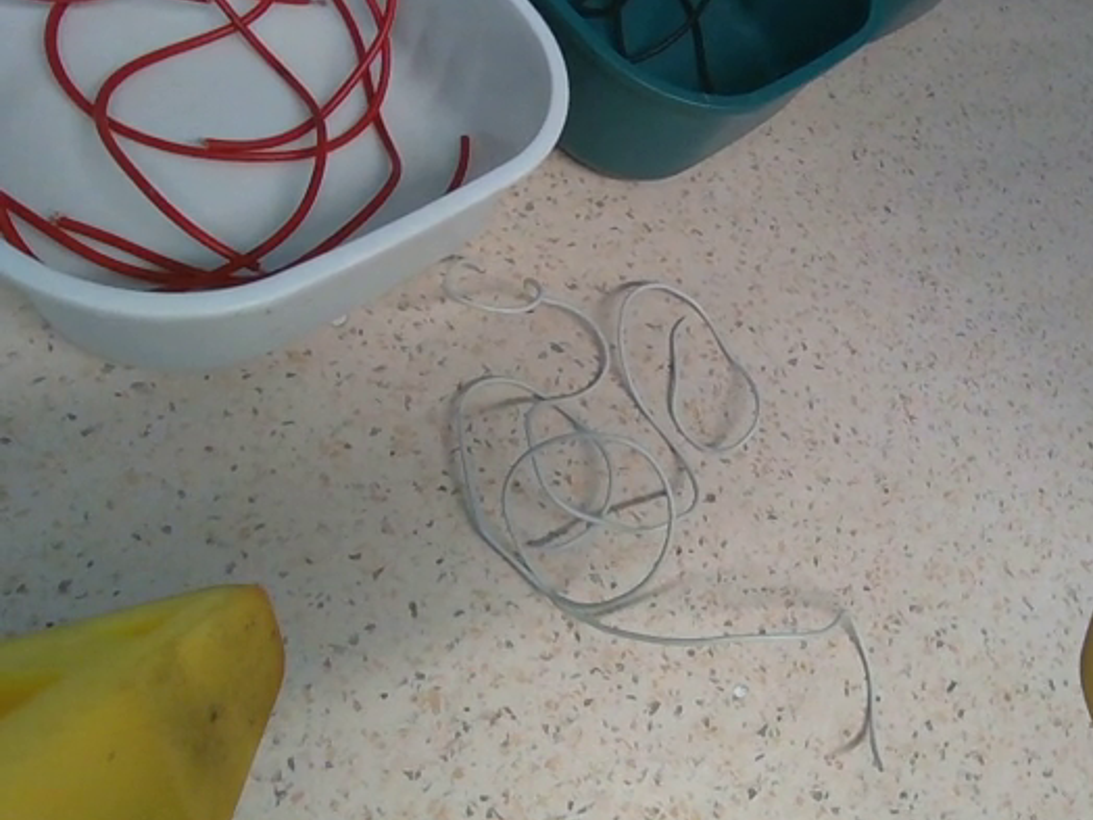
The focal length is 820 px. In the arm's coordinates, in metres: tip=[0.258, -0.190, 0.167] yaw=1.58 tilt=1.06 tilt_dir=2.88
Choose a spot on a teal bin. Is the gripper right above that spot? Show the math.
Teal bin: at (789, 5)
Going straight down, the gripper lands at: (431, 727)
Offset right in the picture ≈ 0.110 m
Offset up in the picture ≈ 0.306 m
Picture right, in the arm's axes = (cos(yaw), sin(yaw)) = (cos(1.58), sin(1.58)) = (-0.009, 1.000)
Picture up, in the arm's axes = (-sin(yaw), cos(yaw)) = (-1.000, -0.009)
Move = offset right × picture right + offset up × picture up = 0.110 × (-0.009, 1.000) + 0.306 × (-1.000, -0.009) = (-0.307, 0.107) m
Target = tip + move = (0.258, -0.190) + (-0.307, 0.107) = (-0.049, -0.083) m
Distance to move = √((-0.307)² + 0.107²) = 0.325 m
Lined up (within 0.02 m)? 0.325 ≥ 0.02, so no
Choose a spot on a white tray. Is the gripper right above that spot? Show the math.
White tray: at (480, 71)
Going straight down, the gripper lands at: (431, 727)
Offset right in the picture ≈ -0.021 m, ignoring height (the point only appears right of the landing spot because of the viewpoint)
Offset up in the picture ≈ 0.199 m
Picture right, in the arm's axes = (cos(yaw), sin(yaw)) = (cos(1.58), sin(1.58)) = (-0.009, 1.000)
Picture up, in the arm's axes = (-sin(yaw), cos(yaw)) = (-1.000, -0.009)
Move = offset right × picture right + offset up × picture up = -0.021 × (-0.009, 1.000) + 0.199 × (-1.000, -0.009) = (-0.199, -0.023) m
Target = tip + move = (0.258, -0.190) + (-0.199, -0.023) = (0.059, -0.213) m
Distance to move = √((-0.199)² + (-0.023)²) = 0.200 m
Lined up (within 0.02 m)? 0.200 ≥ 0.02, so no
